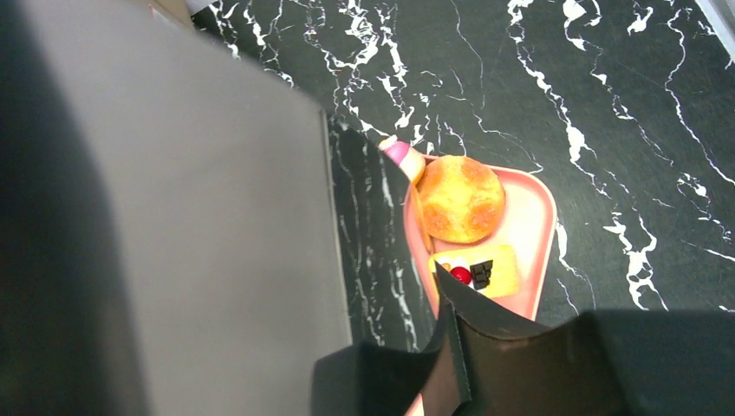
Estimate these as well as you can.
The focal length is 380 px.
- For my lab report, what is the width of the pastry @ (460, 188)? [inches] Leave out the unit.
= 2.3
